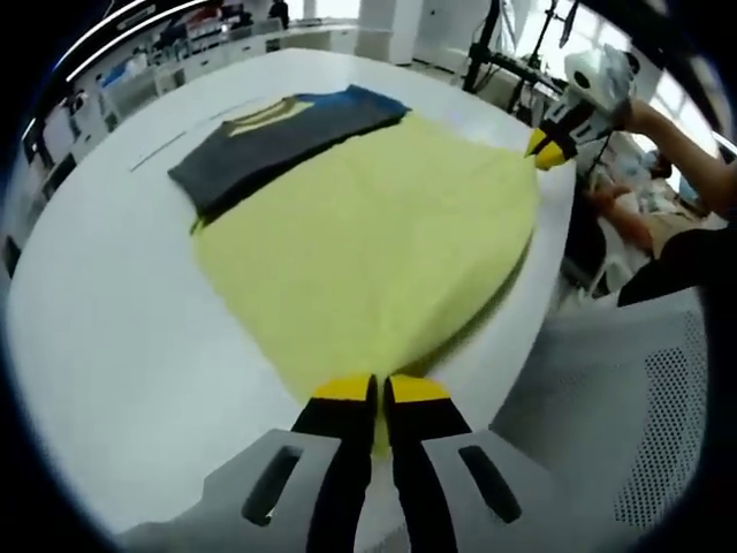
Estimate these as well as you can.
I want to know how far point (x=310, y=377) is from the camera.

13.3 cm

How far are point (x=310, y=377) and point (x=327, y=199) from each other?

15.2 cm

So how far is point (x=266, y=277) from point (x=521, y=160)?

31.5 cm

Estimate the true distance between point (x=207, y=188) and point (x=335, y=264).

16.9 cm

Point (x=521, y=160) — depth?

25.3 cm

